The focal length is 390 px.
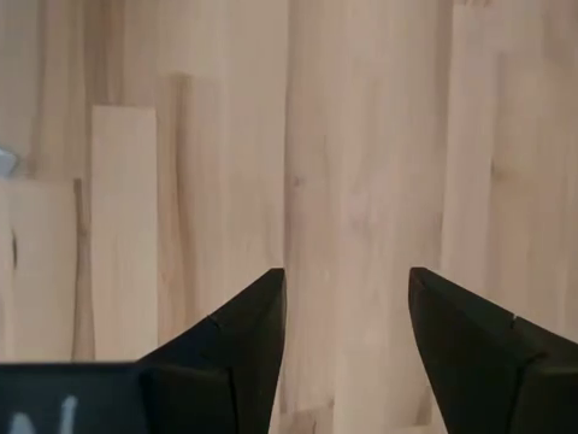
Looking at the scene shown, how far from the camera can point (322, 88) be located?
30.3 centimetres

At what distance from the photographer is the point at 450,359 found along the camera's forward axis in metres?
0.079

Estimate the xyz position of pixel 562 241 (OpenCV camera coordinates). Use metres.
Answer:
(0.262, 0.024, 0.353)

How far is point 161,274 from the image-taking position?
0.956 ft

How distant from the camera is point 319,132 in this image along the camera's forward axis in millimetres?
305

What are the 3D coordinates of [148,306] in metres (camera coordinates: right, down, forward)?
(-0.102, 0.066, 0.291)

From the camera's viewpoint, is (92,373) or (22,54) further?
(22,54)

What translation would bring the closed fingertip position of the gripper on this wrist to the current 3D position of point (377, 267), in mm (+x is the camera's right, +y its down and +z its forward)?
(57, 21, 213)

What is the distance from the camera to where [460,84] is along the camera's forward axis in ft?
1.060

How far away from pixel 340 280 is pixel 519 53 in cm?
25.5

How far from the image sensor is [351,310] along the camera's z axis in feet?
1.048

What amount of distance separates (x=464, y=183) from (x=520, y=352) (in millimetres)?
299

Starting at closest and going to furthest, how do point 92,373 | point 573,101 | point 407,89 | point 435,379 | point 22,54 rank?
point 92,373 → point 435,379 → point 22,54 → point 407,89 → point 573,101

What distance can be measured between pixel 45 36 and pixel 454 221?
1.099 feet

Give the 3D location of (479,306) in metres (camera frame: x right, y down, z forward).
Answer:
(0.039, 0.019, 0.078)

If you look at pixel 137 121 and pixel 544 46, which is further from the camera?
pixel 544 46

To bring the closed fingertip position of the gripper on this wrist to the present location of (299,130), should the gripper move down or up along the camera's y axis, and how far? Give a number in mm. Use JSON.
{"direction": "up", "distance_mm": 86}

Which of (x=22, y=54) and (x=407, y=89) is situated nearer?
(x=22, y=54)

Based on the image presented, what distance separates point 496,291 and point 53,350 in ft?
1.186

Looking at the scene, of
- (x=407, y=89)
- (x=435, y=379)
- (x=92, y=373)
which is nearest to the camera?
(x=92, y=373)

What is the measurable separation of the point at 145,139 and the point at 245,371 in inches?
9.92

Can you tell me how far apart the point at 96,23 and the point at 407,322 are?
0.326 m

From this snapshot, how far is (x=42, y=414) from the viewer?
3.8cm

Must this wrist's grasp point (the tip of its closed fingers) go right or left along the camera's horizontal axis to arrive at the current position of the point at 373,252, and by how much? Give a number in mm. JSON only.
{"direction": "right", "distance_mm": 53}

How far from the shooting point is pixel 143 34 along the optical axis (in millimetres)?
278

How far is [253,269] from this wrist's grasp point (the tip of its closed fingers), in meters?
0.201

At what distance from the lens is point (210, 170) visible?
0.293 meters
